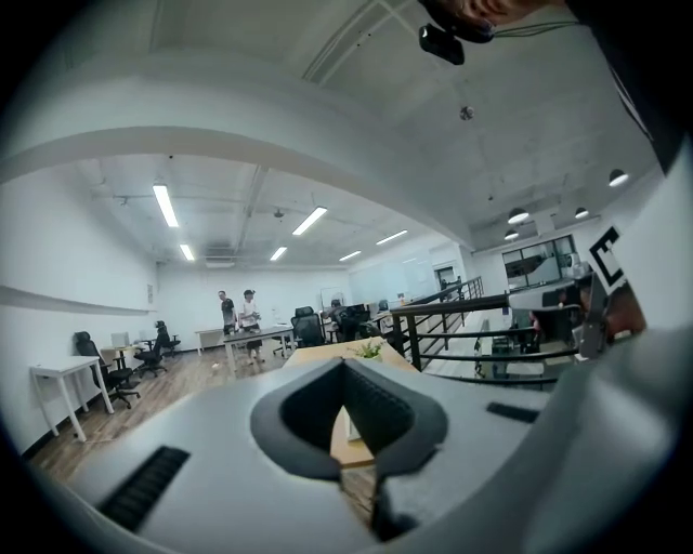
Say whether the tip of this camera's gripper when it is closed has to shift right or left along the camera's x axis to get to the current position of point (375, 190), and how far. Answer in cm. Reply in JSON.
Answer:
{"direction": "right", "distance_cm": 28.9}

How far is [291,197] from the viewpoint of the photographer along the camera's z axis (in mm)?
3360

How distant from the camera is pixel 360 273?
6.27 metres

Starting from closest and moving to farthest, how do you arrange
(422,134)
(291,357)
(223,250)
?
1. (291,357)
2. (422,134)
3. (223,250)

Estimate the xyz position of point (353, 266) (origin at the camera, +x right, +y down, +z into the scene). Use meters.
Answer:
(0.335, -0.422, 6.560)

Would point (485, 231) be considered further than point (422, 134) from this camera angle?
Yes

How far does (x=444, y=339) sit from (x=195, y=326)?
652.9 centimetres

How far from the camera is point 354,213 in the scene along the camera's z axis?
4654 mm

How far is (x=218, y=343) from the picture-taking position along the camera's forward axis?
4422 millimetres

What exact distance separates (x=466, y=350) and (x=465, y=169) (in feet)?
12.82

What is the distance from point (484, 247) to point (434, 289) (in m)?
3.57

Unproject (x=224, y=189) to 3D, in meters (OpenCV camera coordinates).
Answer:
(-2.234, -1.623, 2.411)

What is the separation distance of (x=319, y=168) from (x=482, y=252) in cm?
778.0

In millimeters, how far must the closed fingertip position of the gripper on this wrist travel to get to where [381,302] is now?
5899

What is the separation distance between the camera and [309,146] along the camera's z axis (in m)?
0.97

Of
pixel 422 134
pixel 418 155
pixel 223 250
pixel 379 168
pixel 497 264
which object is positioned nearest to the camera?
pixel 379 168

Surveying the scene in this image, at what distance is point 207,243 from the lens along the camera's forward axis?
4.14 metres

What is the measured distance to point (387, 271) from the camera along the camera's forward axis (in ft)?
19.10

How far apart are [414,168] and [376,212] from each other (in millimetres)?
2465

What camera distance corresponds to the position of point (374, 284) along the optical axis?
19.630ft

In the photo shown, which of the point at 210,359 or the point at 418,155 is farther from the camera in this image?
the point at 210,359

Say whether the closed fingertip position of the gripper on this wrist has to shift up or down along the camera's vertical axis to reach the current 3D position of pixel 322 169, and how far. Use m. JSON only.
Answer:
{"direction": "up", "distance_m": 0.881}

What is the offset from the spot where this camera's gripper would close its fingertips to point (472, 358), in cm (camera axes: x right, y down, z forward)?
(88.2, 51.8, 79.0)

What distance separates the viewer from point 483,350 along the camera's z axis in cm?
432.1

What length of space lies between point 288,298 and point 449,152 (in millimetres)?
6227

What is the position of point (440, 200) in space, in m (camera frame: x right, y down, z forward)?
(2.008, -1.622, 2.990)
